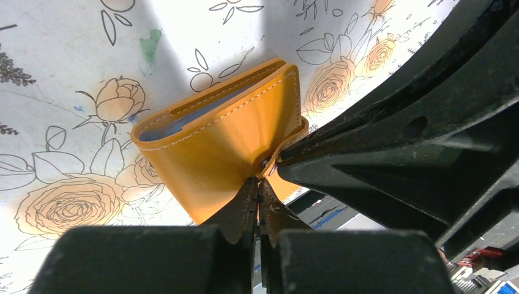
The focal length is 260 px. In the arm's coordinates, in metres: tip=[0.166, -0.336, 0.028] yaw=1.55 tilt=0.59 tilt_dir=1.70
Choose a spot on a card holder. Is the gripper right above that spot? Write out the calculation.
Card holder: at (211, 141)
Spot straight below the gripper: (240, 163)
Offset right in the image ≈ -0.022 m
Offset up in the image ≈ 0.045 m
Image right, in the arm's axes = (cos(yaw), sin(yaw)) = (cos(1.55), sin(1.55)) = (0.021, 1.000)
Image up, in the arm's axes = (-sin(yaw), cos(yaw)) = (-1.000, 0.021)
Move = offset right × image right + offset up × image up = -0.022 × (0.021, 1.000) + 0.045 × (-1.000, 0.021) = (-0.045, -0.021) m
New position = tip + move = (0.166, -0.336) + (-0.045, -0.021) = (0.121, -0.357) m
Length of the move = √((-0.045)² + (-0.021)²) = 0.050 m
Lined up (within 0.02 m)? 0.050 ≥ 0.02, so no
